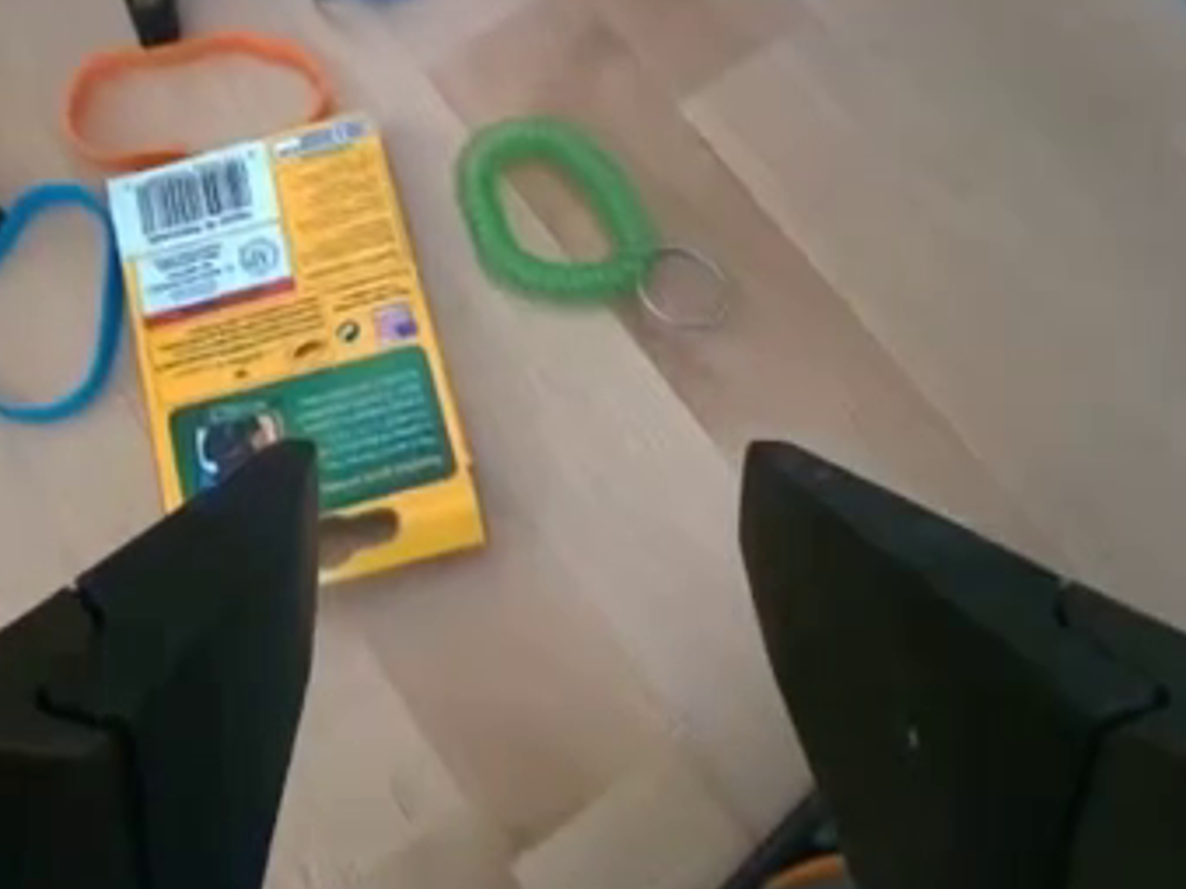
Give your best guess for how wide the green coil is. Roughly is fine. About 5 cm.
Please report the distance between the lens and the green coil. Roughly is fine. About 29 cm.
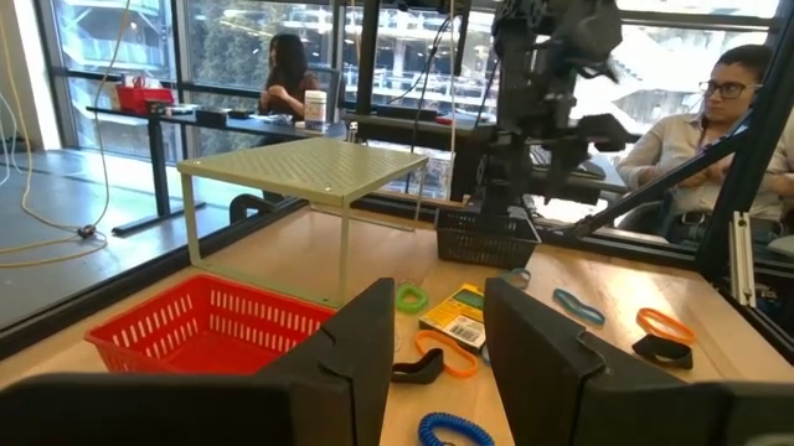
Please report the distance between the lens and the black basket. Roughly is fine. About 58 cm.
